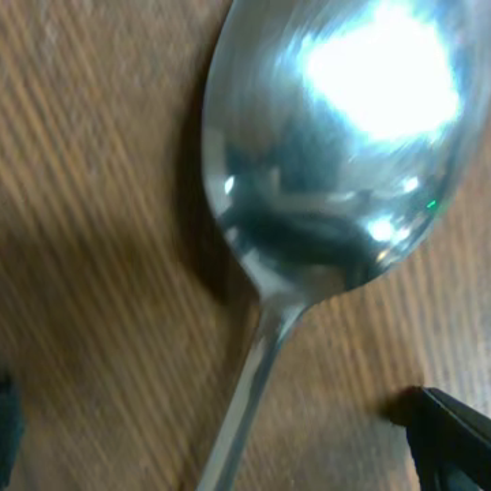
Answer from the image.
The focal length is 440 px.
What's the lateral misalignment of the spoon at [349, 82] relative to the jaws (mm)? A rough figure will do. Answer in JSON. Use signs: + is left. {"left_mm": -22}
State the up/down offset of the spoon at [349, 82] from the gripper's pointing line in the gripper frame. Give it in mm. A rough figure will do. Answer in JSON. Positive means up. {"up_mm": 65}
